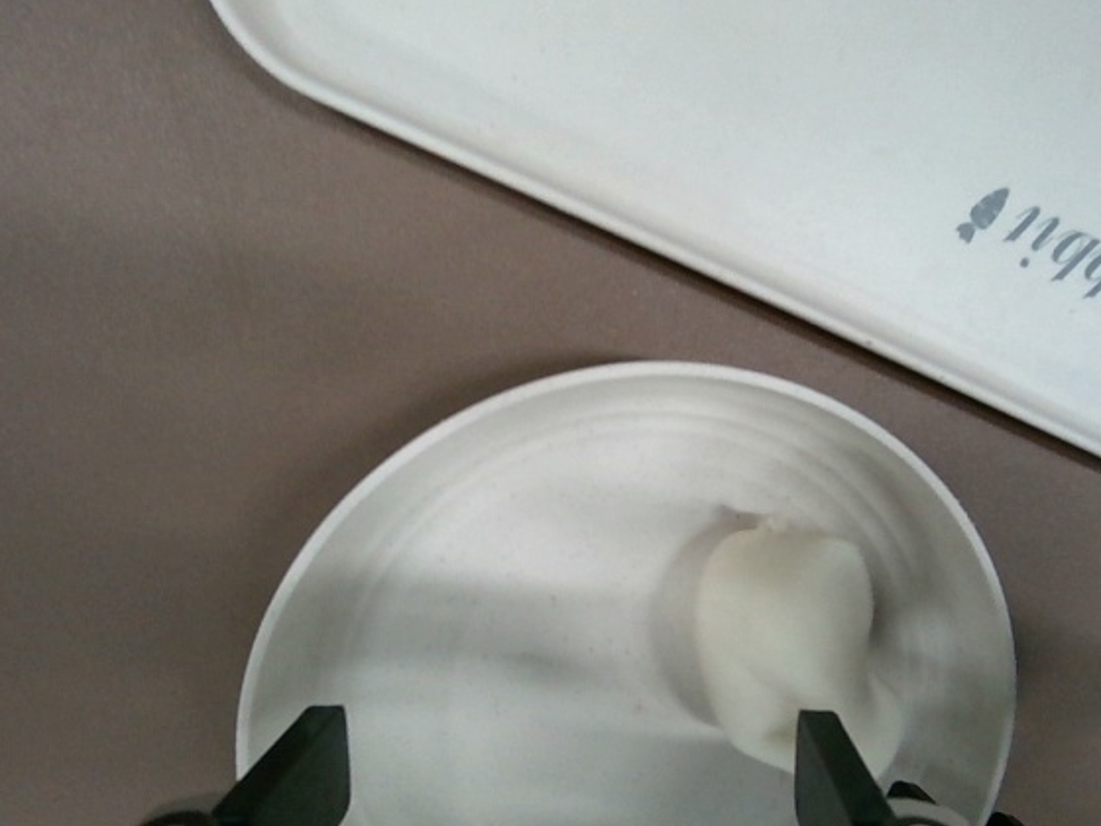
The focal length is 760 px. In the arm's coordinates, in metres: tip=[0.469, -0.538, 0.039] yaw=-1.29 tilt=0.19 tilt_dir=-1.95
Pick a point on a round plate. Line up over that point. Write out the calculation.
Round plate: at (488, 600)
Spot straight below the gripper: (557, 667)
Error right in the picture ≈ -0.017 m
Error up in the picture ≈ 0.021 m
Picture right, in the arm's axes = (cos(yaw), sin(yaw)) = (cos(-1.29), sin(-1.29)) = (0.277, -0.961)
Picture up, in the arm's axes = (-sin(yaw), cos(yaw)) = (0.961, 0.277)
Move = error right × picture right + error up × picture up = -0.017 × (0.277, -0.961) + 0.021 × (0.961, 0.277) = (0.015, 0.022) m
Target = tip + move = (0.469, -0.538) + (0.015, 0.022) = (0.484, -0.516) m
Length of the move = √(0.015² + 0.022²) = 0.027 m
Lined up to begin with (within 0.02 m)? 0.027 ≥ 0.02, so no
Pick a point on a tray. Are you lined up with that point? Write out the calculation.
Tray: at (978, 181)
Spot straight below the gripper: (557, 667)
Error right in the picture ≈ 0.112 m
Error up in the picture ≈ 0.124 m
Picture right, in the arm's axes = (cos(yaw), sin(yaw)) = (cos(-1.29), sin(-1.29)) = (0.277, -0.961)
Picture up, in the arm's axes = (-sin(yaw), cos(yaw)) = (0.961, 0.277)
Move = error right × picture right + error up × picture up = 0.112 × (0.277, -0.961) + 0.124 × (0.961, 0.277) = (0.150, -0.073) m
Target = tip + move = (0.469, -0.538) + (0.150, -0.073) = (0.619, -0.611) m
Length of the move = √(0.150² + (-0.073)²) = 0.167 m
Lined up (within 0.02 m)? 0.167 ≥ 0.02, so no
